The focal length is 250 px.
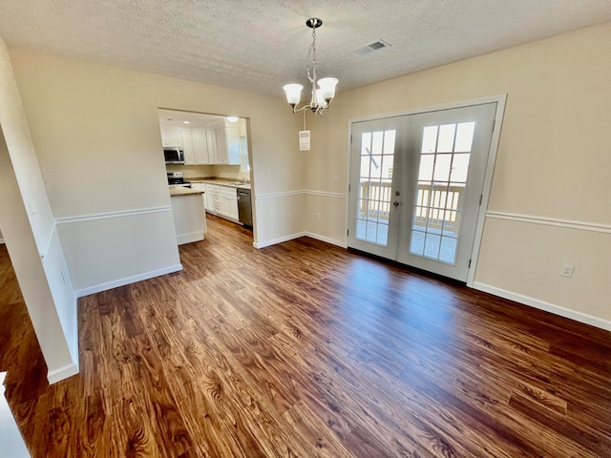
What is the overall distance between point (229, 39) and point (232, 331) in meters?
2.49

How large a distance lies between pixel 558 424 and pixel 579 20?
108 inches

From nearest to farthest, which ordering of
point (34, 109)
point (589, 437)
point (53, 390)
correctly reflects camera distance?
point (589, 437)
point (53, 390)
point (34, 109)

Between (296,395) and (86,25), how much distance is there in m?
3.01

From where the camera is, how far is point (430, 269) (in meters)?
3.26

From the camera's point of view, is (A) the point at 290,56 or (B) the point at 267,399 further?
(A) the point at 290,56

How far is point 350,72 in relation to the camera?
9.58 ft

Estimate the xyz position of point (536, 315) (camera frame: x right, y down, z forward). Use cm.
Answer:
(221, 83, 243)

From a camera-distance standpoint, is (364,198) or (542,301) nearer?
(542,301)

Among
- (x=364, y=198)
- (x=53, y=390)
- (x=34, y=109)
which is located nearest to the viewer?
(x=53, y=390)

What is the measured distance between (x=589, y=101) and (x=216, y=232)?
212 inches

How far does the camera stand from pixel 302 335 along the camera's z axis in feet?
7.22

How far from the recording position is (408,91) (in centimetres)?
305

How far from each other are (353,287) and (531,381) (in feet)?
5.34

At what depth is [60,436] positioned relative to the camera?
140cm

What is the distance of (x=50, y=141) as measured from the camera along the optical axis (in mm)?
2424

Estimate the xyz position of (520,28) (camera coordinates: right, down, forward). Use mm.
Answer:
(1669, -1558, 1965)

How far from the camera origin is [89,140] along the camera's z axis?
2605mm

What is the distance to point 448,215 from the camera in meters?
2.98

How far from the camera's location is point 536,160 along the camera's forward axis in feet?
7.65

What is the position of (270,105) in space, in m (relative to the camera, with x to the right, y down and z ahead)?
(-0.54, -1.92, 3.93)

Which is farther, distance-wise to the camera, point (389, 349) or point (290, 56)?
point (290, 56)

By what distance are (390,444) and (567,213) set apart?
2.44m
